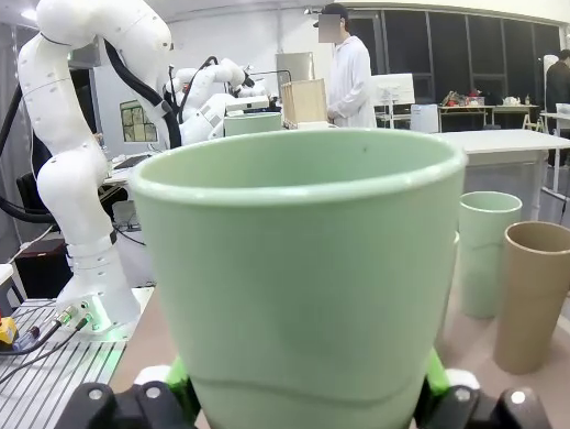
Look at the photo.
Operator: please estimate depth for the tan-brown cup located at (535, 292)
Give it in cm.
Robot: 33.2
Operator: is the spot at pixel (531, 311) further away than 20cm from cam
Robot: Yes.
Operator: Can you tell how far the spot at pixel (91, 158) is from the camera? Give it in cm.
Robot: 74.3
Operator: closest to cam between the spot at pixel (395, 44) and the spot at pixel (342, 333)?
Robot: spot at pixel (342, 333)
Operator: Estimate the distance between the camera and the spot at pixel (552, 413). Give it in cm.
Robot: 30.2
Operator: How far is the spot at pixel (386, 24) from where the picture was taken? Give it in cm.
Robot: 576.0
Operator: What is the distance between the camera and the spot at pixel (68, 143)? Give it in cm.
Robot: 70.8
